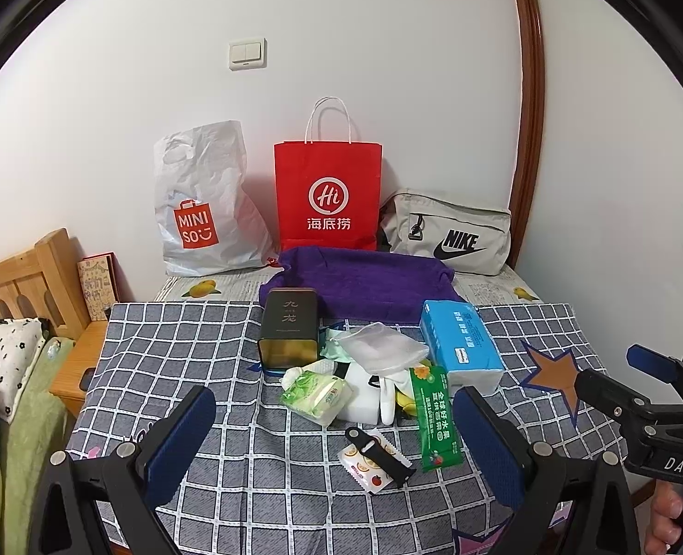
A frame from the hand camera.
camera range to point <568, 269>:
60.5 centimeters.
point <285, 327> z-depth:
36.6 centimeters.
point <492, 269> vs point <158, 187> farther:
Point <492, 269>.
point <290, 499> depth estimate:
21.4 centimeters.
sensor-to-point <324, 71> distance:
56.8 centimeters.
